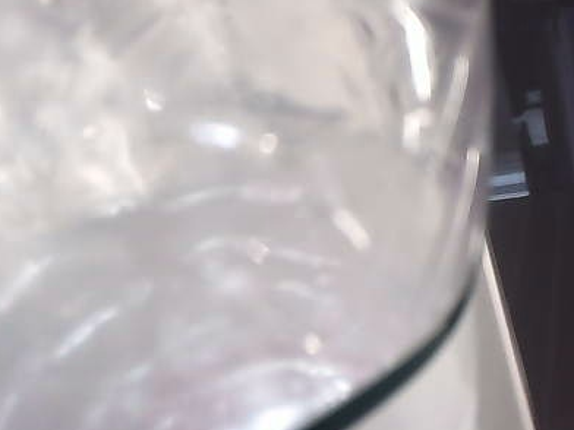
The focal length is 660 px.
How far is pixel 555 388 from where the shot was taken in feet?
1.846

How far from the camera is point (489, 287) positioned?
520mm

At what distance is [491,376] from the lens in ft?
1.824

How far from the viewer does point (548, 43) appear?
44.6 cm

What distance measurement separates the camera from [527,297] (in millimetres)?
534

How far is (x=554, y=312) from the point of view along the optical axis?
530 millimetres

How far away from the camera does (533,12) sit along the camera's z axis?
44.2cm

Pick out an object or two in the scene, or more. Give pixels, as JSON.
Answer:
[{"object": "bottle", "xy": [144, 223]}]
